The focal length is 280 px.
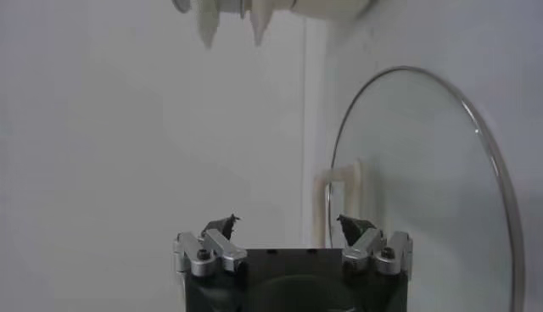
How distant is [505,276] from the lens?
15.9 cm

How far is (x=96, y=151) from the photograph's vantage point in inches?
21.77

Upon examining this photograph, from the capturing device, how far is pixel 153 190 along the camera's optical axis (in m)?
0.575

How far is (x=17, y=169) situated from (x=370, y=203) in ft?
2.100

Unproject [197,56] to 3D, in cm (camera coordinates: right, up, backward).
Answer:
(-15.7, 20.9, -57.7)

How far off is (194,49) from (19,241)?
0.509 metres

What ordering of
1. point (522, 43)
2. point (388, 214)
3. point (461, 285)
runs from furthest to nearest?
point (388, 214) > point (461, 285) > point (522, 43)

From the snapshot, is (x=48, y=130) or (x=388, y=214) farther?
(x=48, y=130)

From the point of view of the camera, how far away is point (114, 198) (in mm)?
563

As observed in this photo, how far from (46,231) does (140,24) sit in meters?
0.450

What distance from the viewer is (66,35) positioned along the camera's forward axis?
533 millimetres

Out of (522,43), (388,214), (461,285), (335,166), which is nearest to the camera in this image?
(522,43)

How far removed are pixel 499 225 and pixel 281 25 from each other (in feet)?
1.831

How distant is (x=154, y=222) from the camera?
57.8 centimetres

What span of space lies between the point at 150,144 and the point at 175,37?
0.735ft

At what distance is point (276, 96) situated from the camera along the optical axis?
0.612 metres

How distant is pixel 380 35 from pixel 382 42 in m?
0.011

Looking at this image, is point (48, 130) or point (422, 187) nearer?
point (422, 187)

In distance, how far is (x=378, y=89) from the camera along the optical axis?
11.72 inches

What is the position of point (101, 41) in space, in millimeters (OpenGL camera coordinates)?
(-337, 227, -544)

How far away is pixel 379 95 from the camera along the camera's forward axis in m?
0.296

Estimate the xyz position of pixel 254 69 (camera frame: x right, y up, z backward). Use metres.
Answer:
(-0.040, 0.187, -0.599)

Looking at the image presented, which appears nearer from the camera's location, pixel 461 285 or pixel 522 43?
pixel 522 43
